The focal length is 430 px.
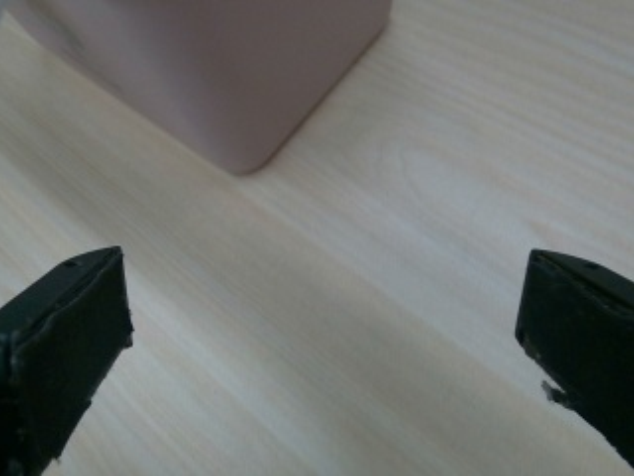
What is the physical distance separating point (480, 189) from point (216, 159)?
13.3 centimetres

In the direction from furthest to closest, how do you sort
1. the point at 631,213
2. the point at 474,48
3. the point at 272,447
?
the point at 474,48 > the point at 631,213 > the point at 272,447

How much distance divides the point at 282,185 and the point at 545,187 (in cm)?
12.9

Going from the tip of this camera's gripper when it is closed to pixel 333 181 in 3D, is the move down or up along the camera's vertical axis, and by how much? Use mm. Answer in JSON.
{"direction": "up", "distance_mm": 38}

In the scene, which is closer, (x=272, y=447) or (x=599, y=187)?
(x=272, y=447)

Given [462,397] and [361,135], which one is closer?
[462,397]

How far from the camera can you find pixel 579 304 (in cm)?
8.0

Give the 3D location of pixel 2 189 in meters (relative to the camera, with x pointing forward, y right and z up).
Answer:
(0.245, -0.191, 0.029)

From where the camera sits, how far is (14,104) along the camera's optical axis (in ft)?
0.89

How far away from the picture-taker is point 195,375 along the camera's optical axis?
19.7 cm

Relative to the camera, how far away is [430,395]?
18.6 centimetres

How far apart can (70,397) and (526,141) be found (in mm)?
227

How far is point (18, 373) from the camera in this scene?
0.06m

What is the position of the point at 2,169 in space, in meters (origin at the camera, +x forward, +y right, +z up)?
(0.251, -0.195, 0.043)

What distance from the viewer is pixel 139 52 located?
0.507 feet

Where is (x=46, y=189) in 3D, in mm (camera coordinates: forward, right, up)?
(242, -161, 29)

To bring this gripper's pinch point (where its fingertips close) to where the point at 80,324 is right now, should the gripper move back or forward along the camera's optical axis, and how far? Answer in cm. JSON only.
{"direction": "back", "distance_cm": 4.2}

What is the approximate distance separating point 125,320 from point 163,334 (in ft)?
0.41

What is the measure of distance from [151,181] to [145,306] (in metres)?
0.07

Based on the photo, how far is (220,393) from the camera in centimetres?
19.3

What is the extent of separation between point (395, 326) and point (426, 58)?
0.507 feet

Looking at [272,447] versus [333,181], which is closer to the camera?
[272,447]

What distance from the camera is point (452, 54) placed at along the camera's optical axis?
250mm

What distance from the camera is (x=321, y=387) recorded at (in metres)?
0.19

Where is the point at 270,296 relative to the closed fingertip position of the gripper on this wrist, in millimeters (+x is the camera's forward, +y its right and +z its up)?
(95, -23, -20)

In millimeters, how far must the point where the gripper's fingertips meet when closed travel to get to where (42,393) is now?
68

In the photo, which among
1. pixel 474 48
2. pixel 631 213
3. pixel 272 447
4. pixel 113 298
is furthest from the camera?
pixel 474 48
